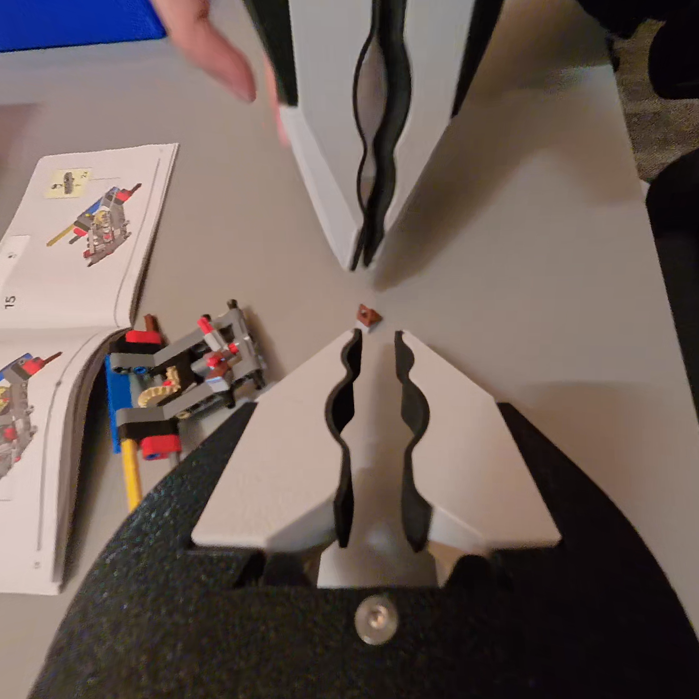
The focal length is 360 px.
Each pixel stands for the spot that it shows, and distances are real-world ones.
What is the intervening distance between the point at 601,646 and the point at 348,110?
0.14 metres

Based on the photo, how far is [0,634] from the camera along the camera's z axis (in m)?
0.17

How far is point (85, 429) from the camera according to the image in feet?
0.65

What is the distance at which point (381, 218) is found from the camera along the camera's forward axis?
0.15 meters

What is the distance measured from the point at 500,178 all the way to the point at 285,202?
12.6cm

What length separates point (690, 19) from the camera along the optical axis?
22.7 centimetres

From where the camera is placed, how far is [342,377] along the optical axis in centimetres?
10.6

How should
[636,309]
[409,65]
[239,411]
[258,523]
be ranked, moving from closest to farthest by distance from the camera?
[258,523] → [239,411] → [409,65] → [636,309]

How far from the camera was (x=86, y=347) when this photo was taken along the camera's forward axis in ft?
0.64

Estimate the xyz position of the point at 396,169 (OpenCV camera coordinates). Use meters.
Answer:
(0.019, -0.067, 0.139)

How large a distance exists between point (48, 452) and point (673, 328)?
0.29 metres

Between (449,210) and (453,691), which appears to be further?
(449,210)

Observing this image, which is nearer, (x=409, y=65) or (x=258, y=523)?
(x=258, y=523)

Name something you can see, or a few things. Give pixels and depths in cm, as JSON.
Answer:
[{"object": "open instruction booklet", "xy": [67, 268], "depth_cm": 23.5}]

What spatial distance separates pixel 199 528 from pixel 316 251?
16.9 cm

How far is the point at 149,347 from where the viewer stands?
198 millimetres

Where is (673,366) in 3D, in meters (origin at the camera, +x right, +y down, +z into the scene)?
(0.145, 0.007, 0.149)

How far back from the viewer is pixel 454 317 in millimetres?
179
